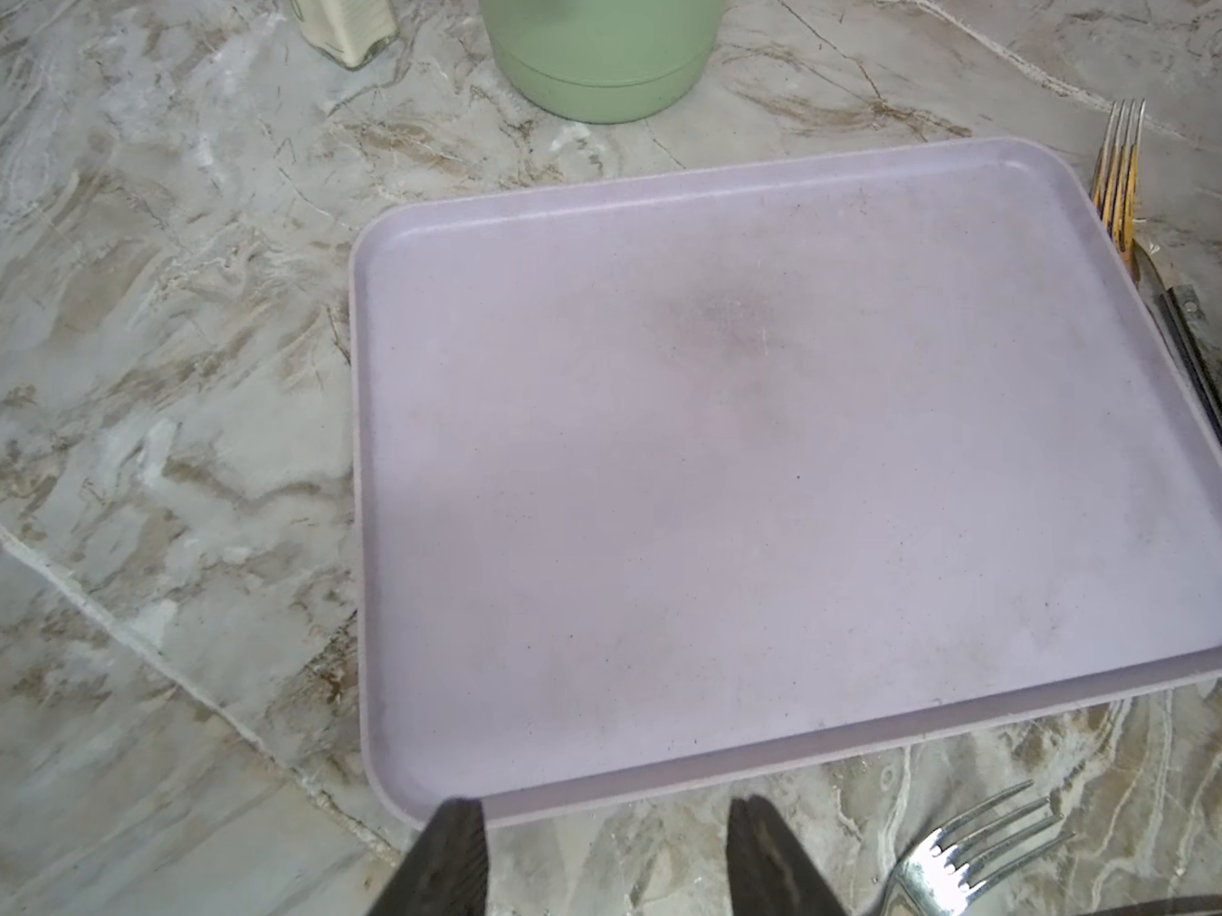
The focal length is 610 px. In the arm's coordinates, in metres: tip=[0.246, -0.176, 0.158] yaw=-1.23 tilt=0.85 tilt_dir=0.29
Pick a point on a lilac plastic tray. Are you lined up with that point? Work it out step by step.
Lilac plastic tray: pixel (797, 482)
Spot straight below the gripper: (592, 768)
Gap right in the picture ~ 0.088 m
Gap up in the picture ~ 0.109 m
Picture right, in the arm's axes = (cos(yaw), sin(yaw)) = (cos(-1.23), sin(-1.23)) = (0.334, -0.942)
Picture up, in the arm's axes = (-sin(yaw), cos(yaw)) = (0.942, 0.334)
Move = gap right * picture right + gap up * picture up = 0.088 * (0.334, -0.942) + 0.109 * (0.942, 0.334) = (0.132, -0.046) m
Target = tip + move = (0.246, -0.176) + (0.132, -0.046) = (0.378, -0.222) m
Distance to move = sqrt(0.132**2 + (-0.046)**2) = 0.140 m
Lined up (within 0.02 m)? 0.140 >= 0.02, so no
